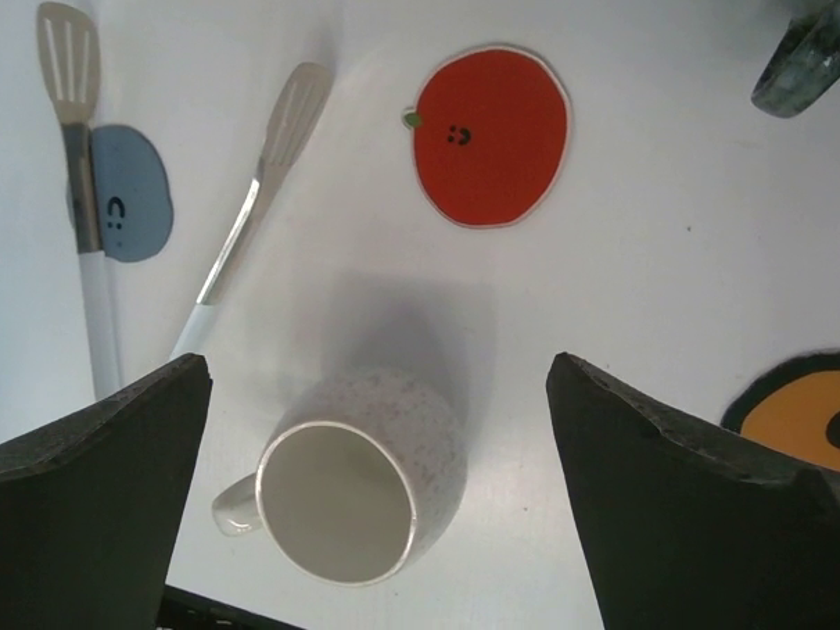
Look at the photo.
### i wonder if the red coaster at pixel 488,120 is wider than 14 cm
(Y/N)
N

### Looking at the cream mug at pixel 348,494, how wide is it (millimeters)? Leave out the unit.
85

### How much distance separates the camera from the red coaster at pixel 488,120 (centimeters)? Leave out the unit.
29.8

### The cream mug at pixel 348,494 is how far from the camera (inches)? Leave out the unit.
12.5

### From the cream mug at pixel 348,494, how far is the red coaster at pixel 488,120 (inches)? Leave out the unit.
8.2

